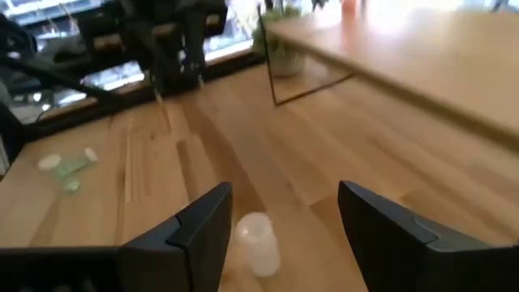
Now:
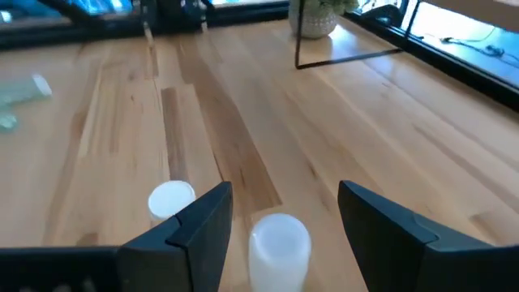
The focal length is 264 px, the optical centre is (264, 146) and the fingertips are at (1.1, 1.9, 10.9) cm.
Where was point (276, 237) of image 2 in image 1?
[252, 227]
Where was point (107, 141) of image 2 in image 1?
[143, 188]
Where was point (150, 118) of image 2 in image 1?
[171, 166]
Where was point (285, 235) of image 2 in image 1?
[256, 225]
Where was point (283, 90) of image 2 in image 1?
[267, 127]
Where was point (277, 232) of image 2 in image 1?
[253, 224]
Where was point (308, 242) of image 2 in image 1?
[270, 228]
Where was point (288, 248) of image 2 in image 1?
[258, 232]
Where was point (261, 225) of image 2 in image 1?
[243, 222]
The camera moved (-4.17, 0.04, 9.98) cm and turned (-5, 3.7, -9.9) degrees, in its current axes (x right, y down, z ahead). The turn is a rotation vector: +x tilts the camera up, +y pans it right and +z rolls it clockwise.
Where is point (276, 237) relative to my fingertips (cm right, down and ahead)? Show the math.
In image 1: (252, 227)
Lens distortion: small
Without the rotation = (252, 227) rotated by (5, -3.7, 9.9) degrees = (224, 198)
Disparity in x = 224 − 276 = -52 px
Pixels from centre = 224 − 264 = -40 px
Depth = (focal length × move right − pixels from centre × move ahead) / disparity = (264 × (-4.17) − (-40) × 9.98) / (-52) = (-1100.88 − (-399.2)) / (-52) = -701.68 / (-52) = 13.5 cm
Right of the camera = (x − centre x) × depth / focal length = (276 − 264) × 13.5 / 264 = 0.6 cm
Down from the camera = (y − centre y) × depth / focal length = (237 − 146) × 13.5 / 264 = 4.7 cm
Offset = (right, down, depth) − fingertips = (0.6, 4.7, 13.5) − (1.1, 1.9, 10.9) = (-0.5, 2.8, 2.6) cm
Between the fingers? no
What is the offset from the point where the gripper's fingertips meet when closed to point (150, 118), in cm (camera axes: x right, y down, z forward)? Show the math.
In image 1: (171, 166)
Lens distortion: small
Without the rotation = (171, 166) rotated by (5, -3.7, 9.9) degrees = (151, 125)
Disparity in y = 125 − 118 = 7 px, too small to triangulate
Depth by eye ≈ 30.8 cm
Right of the camera = (x − centre x) × depth / focal length = (150 − 264) × 30.8 / 264 = -13.3 cm
Down from the camera = (y − centre y) × depth / focal length = (118 − 146) × 30.8 / 264 = -3.3 cm
Offset = (right, down, depth) − fingertips = (-13.3, -3.3, 30.8) − (1.1, 1.9, 10.9) = (-14.4, -5.2, 19.9) cm
Between the fingers? no
